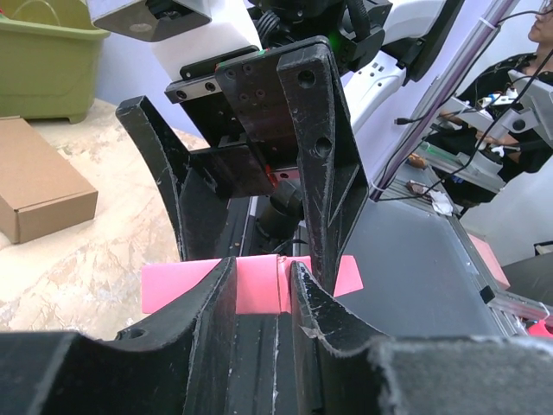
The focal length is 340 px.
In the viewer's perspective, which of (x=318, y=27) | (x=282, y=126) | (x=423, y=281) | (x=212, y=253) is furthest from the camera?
(x=423, y=281)

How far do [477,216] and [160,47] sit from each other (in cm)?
279.5

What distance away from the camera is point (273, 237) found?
1.814 feet

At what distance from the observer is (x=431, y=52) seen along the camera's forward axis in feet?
1.500

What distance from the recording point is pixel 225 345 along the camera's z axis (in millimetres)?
106

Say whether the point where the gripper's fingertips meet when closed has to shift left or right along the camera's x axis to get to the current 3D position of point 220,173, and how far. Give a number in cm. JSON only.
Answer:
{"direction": "left", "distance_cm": 3.4}

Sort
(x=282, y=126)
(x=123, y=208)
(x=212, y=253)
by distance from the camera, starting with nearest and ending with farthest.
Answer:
(x=282, y=126) → (x=212, y=253) → (x=123, y=208)

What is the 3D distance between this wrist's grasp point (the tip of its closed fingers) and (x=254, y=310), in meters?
0.019

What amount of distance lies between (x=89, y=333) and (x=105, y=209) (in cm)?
19.1

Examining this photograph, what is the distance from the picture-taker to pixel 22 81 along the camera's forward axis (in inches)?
19.15

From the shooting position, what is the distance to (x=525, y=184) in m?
2.299

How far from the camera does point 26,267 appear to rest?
0.369 metres

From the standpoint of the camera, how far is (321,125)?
15.8 centimetres

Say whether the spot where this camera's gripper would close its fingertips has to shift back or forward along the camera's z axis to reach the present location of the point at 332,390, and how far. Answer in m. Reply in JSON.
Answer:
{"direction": "back", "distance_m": 0.096}

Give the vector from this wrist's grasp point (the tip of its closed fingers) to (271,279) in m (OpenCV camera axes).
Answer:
(0.004, 0.005, -0.007)

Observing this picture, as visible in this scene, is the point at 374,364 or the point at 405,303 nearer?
the point at 374,364

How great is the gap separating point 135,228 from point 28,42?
290mm

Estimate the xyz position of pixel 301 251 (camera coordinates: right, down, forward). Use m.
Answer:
(0.033, 0.068, 0.566)

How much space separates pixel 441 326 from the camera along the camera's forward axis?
572 millimetres

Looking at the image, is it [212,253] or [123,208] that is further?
[123,208]

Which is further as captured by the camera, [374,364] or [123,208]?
[123,208]

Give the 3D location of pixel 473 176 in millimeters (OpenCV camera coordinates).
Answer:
(723, -127, 1264)

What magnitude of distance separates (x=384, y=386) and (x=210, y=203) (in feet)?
0.690

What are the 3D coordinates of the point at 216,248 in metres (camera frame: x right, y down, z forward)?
(-0.045, 0.026, 0.233)

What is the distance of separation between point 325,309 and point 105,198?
1.600ft

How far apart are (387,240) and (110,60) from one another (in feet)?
2.257

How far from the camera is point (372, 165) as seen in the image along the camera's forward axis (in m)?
0.804
